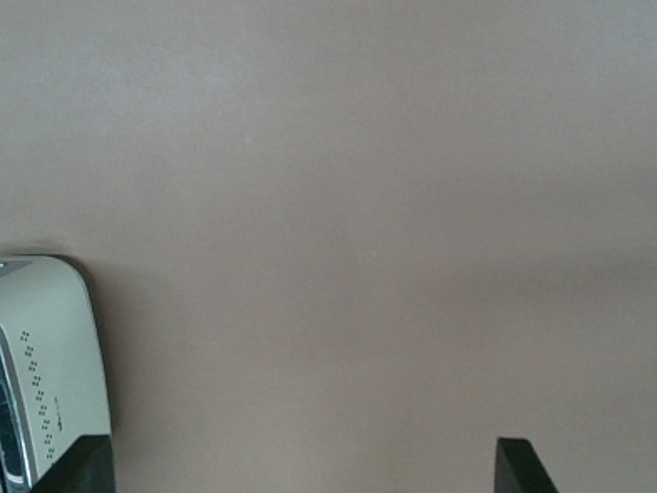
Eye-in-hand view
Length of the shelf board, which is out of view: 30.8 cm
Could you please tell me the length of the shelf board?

The shelf board is 30.8 cm long.

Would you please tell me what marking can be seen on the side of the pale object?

Rows of small dark dots

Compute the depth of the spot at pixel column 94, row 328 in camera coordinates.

0.66 meters

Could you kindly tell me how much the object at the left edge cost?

The photo can't tell us its price.

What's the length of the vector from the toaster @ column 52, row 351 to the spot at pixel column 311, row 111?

0.32 meters

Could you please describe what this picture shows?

A mostly bare greyish-beige surface is seen from a gripper's camera, with a pale, rounded appliance-like object partly in view on the left and two dark gripper fingertips at the bottom edge.

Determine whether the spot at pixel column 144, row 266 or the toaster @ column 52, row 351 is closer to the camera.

the toaster @ column 52, row 351

